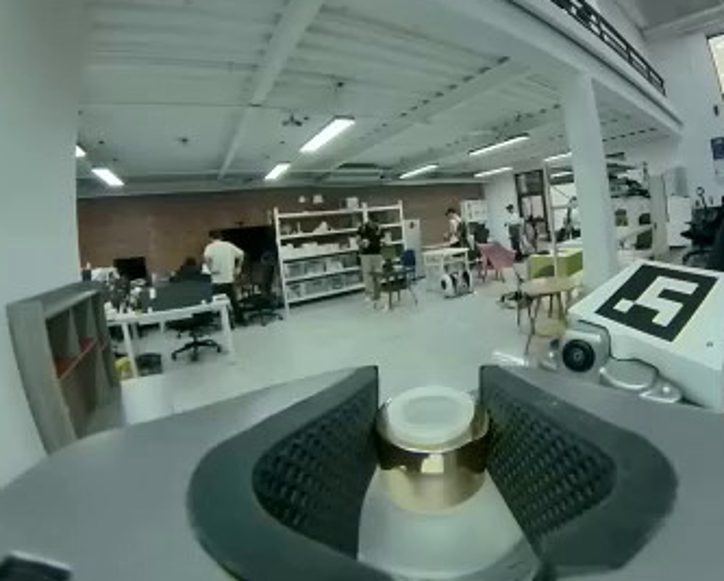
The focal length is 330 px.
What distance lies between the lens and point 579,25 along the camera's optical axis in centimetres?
203.2

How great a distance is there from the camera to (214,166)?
230.63 inches

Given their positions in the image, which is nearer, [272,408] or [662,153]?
[272,408]

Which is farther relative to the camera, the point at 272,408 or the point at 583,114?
the point at 583,114

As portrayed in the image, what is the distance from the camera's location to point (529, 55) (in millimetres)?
2026

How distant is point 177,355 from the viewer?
4702 millimetres

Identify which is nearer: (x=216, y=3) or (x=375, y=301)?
(x=216, y=3)

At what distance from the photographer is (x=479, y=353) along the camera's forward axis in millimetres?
3638

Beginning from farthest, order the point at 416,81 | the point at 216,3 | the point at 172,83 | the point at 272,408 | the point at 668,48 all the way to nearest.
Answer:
the point at 668,48 → the point at 416,81 → the point at 172,83 → the point at 216,3 → the point at 272,408

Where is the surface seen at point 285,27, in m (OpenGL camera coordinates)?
(-0.607, 1.748, -1.807)

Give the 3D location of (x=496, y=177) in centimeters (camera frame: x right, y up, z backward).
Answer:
(255.7, 211.4, -563.2)

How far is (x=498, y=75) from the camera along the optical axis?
275.2cm

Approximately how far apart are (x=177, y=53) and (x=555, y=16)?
3248mm

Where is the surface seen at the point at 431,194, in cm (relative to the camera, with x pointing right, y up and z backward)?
(131.4, 182.0, -600.5)

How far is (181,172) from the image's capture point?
19.344ft

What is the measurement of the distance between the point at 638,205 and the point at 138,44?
5.938 metres

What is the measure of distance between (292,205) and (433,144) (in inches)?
112.44

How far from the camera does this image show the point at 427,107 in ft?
12.601

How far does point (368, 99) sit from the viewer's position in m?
3.575

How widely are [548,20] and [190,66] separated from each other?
3192mm

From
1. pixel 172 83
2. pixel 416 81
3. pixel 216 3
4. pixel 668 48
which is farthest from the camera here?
pixel 668 48

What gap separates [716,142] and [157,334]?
34.636 ft

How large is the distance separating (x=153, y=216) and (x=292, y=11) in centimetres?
493.1
